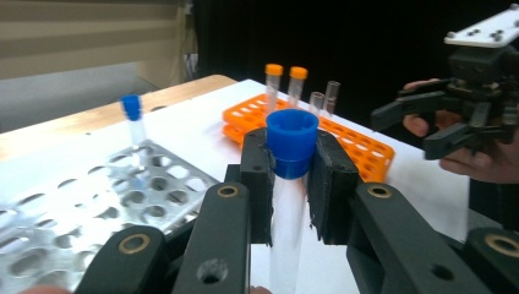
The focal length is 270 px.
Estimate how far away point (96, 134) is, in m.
0.390
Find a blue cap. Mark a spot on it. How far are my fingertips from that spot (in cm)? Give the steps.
Where the fingertips would meet: pixel (282, 151), depth ≈ 11.2 cm
Blue cap: pixel (291, 135), depth ≈ 9.0 cm
Ahead = object depth − fingertip depth = 9.0 − 11.2 = -2.2 cm
Right of the fingertips ≈ 0.1 cm
Down from the fingertips ≈ -0.6 cm
Straight-line distance = √(ahead² + right² + down²) = √((-2.2)² + 0.1² + (-0.6)²) = 2.3 cm
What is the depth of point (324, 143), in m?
0.095
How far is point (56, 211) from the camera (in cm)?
18.9
